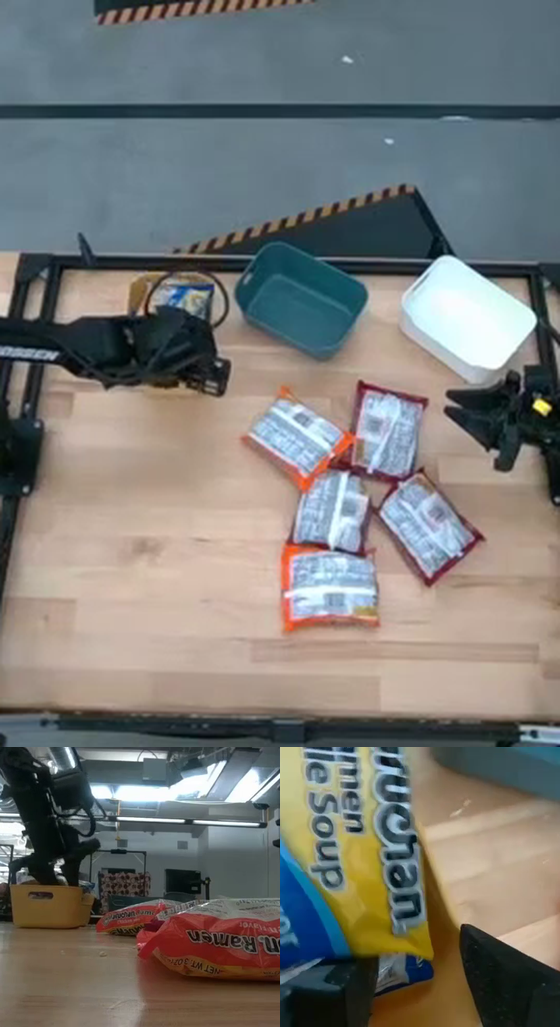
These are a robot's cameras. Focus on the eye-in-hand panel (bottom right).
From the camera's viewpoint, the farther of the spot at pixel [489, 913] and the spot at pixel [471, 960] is the spot at pixel [489, 913].
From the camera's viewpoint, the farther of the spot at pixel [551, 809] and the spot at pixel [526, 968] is the spot at pixel [551, 809].
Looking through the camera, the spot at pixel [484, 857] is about 20.3 cm away.
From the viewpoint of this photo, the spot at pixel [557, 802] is 23.0 cm away.
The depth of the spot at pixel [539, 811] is 22.4 cm.
